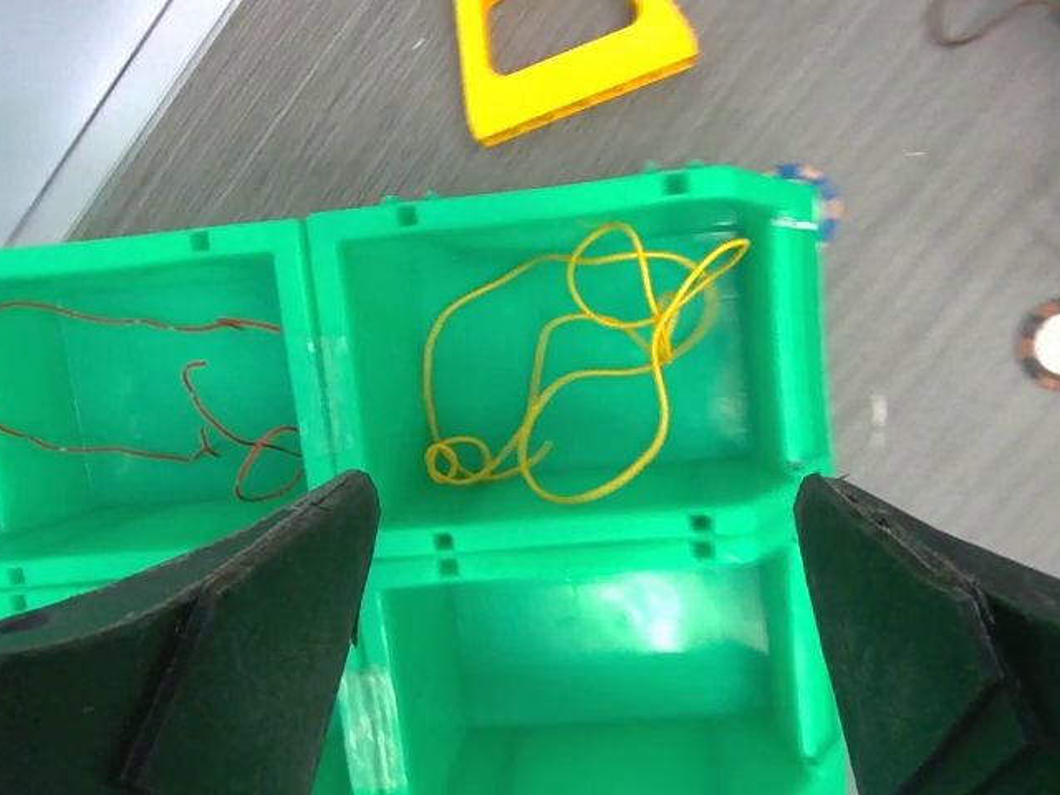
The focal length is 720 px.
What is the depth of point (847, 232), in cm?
30.5
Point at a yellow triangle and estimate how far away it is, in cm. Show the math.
Location: (563, 98)
Endpoints: (461, 73), (678, 73)
Apparent span = 678 - 461 = 217 px
True span: about 8.9 cm
Depth = focal length * true span / apparent span = 720 * 8.9 / 217 = 29.5 cm
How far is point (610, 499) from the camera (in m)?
0.27
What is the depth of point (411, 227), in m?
0.24
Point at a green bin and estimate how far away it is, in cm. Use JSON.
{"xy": [315, 348], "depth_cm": 24.2}
